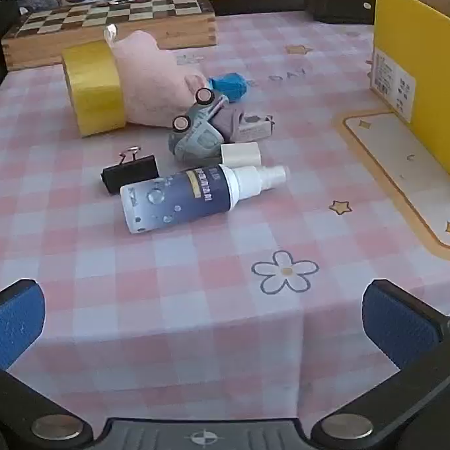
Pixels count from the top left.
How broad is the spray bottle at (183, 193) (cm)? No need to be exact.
3 cm

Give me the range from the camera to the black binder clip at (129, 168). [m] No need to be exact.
0.38 m

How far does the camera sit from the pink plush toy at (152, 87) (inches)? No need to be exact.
17 in

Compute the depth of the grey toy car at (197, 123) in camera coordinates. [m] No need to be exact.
0.38 m

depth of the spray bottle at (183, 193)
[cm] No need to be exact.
33 cm

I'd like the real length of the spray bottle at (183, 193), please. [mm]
121 mm

